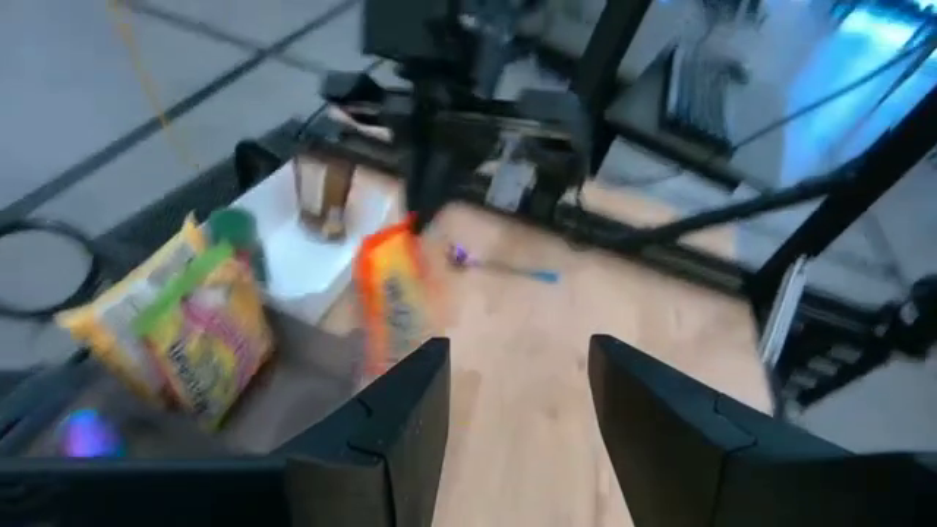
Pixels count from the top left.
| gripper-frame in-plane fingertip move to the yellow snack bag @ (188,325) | left: 0.230 metres and down: 0.110 metres |
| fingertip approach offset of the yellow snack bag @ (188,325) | 0.228 metres |
